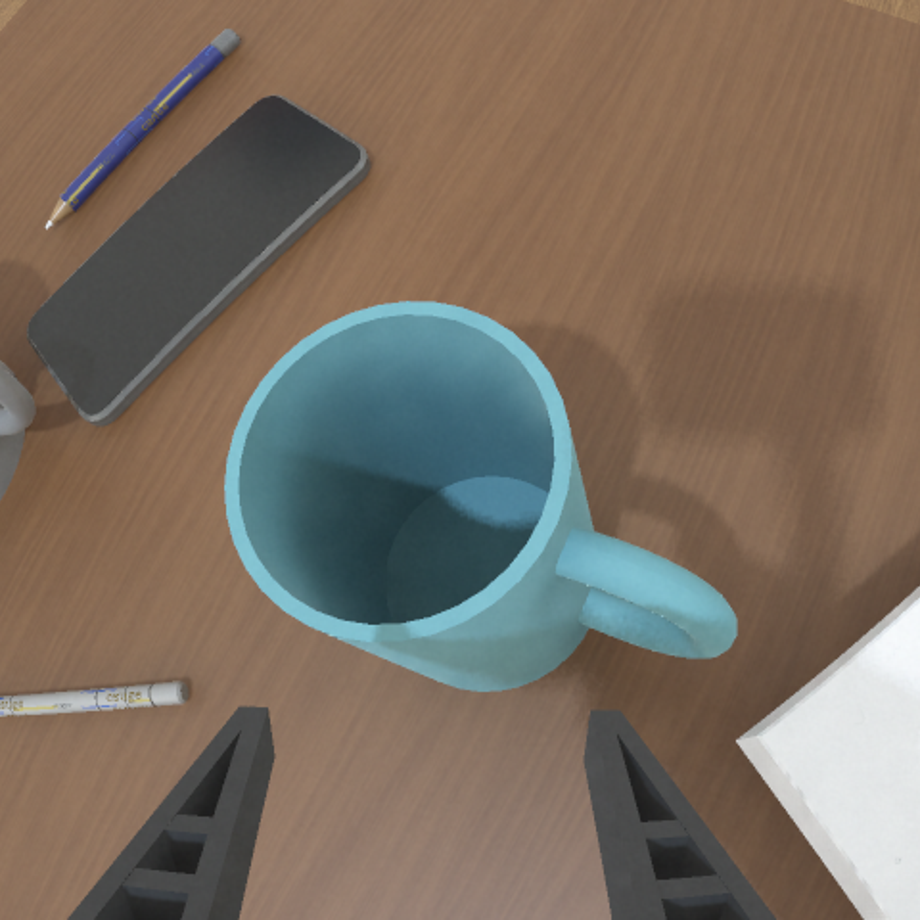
Input: need to line the fingers up with the pen seen at (71, 700), which way, left or right?
Output: left
Input: Does the extended centerline of the gripper come within 2 inches of the phone seen at (190, 253)? Answer yes or no.
Output: no
Input: up or down, end-effector frame, gripper line to the pen seen at (144, 125), how far
Output: Just 3.2 inches up.
